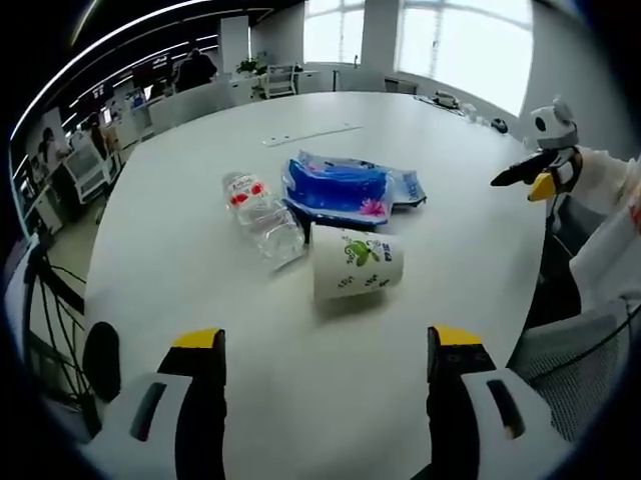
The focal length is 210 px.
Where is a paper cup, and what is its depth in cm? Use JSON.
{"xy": [355, 262], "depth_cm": 17.1}
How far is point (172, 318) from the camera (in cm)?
17.4
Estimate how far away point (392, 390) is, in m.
0.144
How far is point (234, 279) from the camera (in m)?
0.215
